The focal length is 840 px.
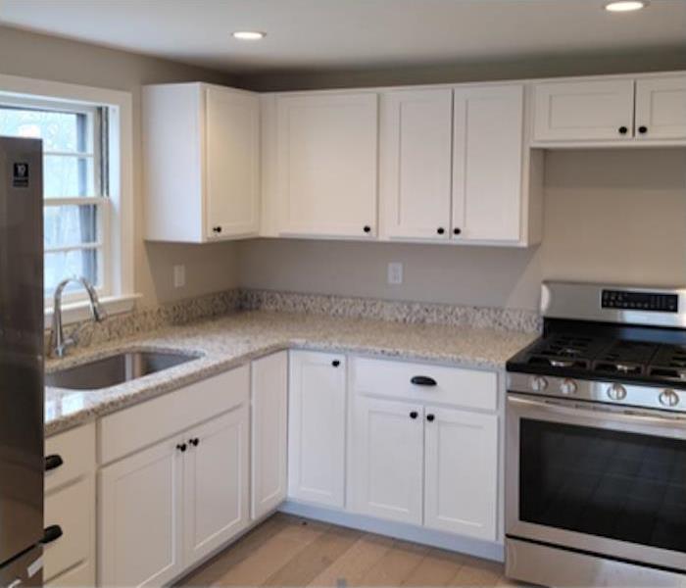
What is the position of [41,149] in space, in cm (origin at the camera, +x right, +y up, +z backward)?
(-75, 36, -210)

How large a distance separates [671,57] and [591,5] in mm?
1057

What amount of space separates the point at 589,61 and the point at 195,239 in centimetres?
190

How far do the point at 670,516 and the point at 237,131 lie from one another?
244 centimetres

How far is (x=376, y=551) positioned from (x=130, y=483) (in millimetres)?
1234

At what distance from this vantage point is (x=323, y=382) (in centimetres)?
370

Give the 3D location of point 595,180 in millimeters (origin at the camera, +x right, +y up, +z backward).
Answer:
(1122, 503, -3725)

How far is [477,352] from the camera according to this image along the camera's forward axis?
3441 mm

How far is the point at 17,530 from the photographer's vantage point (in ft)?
6.98

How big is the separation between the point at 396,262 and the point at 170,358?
127 centimetres

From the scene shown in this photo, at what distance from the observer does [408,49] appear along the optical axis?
346 cm

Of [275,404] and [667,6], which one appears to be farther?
[275,404]

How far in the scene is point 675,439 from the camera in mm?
2977

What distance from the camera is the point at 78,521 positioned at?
8.58ft

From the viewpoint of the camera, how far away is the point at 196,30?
312cm

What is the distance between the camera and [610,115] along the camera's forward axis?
3.36 meters

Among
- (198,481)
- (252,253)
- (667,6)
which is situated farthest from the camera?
(252,253)

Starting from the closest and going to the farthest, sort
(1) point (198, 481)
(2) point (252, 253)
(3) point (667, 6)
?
(3) point (667, 6) → (1) point (198, 481) → (2) point (252, 253)

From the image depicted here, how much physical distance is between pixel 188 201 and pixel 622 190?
1.91m

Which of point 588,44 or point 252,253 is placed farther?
point 252,253

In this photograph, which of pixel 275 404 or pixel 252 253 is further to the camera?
pixel 252 253

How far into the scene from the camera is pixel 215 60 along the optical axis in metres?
3.84

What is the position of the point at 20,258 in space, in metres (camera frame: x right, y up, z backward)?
(-0.78, 0.09, -2.03)
